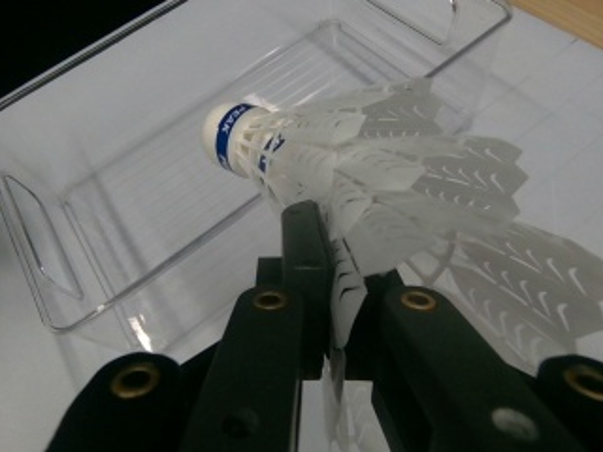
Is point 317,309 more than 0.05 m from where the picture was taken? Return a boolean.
True

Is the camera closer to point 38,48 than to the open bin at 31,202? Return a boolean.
False

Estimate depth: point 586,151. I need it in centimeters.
25 cm

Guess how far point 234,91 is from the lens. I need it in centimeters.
31 cm

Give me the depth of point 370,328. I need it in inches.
3 in

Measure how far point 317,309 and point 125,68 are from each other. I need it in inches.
13 in

